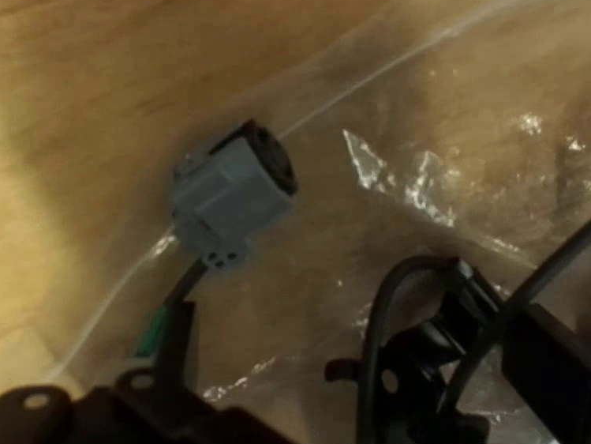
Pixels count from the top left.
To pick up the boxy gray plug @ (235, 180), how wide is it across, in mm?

34 mm

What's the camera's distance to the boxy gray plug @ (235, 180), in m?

0.130 m

